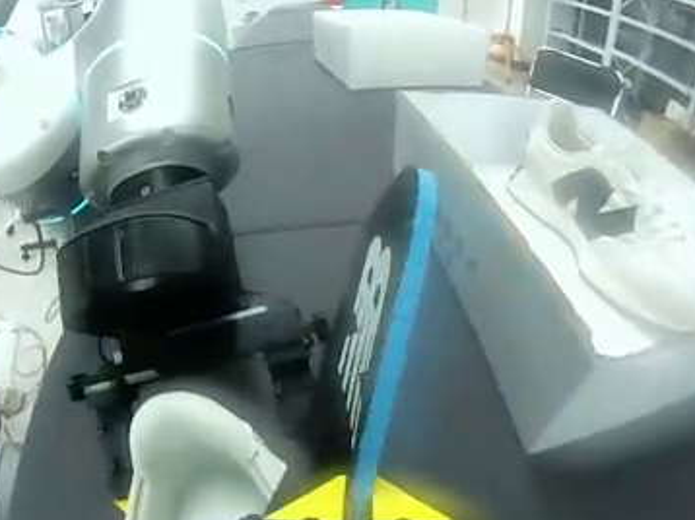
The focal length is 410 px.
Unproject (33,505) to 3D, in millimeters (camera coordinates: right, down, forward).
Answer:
(-231, 162, 190)

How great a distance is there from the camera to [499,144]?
1.598 ft

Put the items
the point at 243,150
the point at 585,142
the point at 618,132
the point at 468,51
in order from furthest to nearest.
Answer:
the point at 468,51 > the point at 243,150 > the point at 618,132 > the point at 585,142

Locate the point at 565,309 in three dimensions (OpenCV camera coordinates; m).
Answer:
(0.109, 0.022, 0.184)

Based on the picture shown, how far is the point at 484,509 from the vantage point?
197mm

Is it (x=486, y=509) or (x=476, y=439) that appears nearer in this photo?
(x=486, y=509)

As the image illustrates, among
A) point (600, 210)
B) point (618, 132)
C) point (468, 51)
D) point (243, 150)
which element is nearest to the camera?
point (600, 210)

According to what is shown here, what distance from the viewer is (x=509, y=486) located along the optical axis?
206 mm

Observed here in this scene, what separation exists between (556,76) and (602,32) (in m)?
3.00

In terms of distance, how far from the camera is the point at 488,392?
259 mm

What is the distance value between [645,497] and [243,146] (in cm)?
62.7

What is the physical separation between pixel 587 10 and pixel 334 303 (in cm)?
453.6

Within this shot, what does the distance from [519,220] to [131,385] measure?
39.1 centimetres

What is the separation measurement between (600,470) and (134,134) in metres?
0.34

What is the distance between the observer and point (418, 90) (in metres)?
0.80

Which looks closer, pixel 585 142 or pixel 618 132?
pixel 585 142

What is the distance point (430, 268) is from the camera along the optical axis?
0.36 metres

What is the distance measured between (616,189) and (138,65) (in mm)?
386

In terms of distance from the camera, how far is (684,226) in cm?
27.9

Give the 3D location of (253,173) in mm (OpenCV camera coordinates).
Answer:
(-121, -113, 513)

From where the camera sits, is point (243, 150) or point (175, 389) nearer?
point (175, 389)

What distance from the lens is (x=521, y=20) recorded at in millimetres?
3541

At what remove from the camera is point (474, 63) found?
2.623 feet
